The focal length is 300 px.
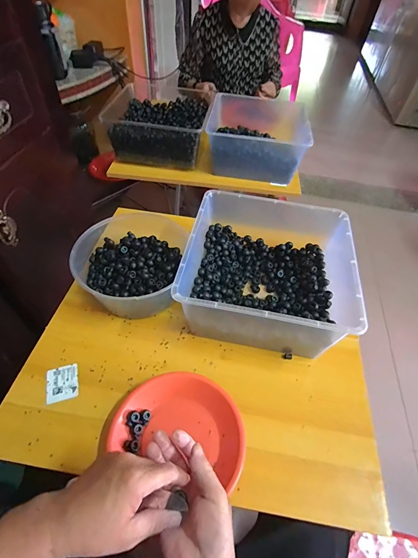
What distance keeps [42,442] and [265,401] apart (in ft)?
1.164

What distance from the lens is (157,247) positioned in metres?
0.651

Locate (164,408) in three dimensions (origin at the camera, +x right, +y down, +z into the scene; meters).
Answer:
(-0.071, 0.208, 0.488)

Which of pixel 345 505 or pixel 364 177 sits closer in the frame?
pixel 345 505

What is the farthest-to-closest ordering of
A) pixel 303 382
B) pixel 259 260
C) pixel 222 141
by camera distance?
1. pixel 222 141
2. pixel 259 260
3. pixel 303 382

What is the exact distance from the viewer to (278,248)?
0.685 metres

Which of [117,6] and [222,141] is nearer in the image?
[222,141]

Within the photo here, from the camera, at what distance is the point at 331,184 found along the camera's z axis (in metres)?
1.737

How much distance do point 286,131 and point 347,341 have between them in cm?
78.6

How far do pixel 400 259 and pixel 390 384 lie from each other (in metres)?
0.599

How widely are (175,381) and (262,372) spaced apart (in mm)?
156

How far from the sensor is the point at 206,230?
2.107 ft

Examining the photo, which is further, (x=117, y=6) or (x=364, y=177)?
(x=364, y=177)

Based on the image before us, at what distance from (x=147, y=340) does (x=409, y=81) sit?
8.136 feet

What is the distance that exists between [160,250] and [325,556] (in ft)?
1.836

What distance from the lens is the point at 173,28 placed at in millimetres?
2184

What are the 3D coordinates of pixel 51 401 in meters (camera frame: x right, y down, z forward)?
(-0.256, 0.200, 0.495)

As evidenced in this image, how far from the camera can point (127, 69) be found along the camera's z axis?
1339 millimetres

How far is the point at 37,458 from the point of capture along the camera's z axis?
44.2cm

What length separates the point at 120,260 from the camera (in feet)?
1.999

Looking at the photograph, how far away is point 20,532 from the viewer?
28.7 cm

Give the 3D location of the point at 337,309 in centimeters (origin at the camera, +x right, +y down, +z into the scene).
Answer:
(23.0, 5.4, 53.8)

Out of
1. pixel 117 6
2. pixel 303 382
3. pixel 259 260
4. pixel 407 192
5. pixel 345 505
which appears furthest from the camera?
pixel 407 192
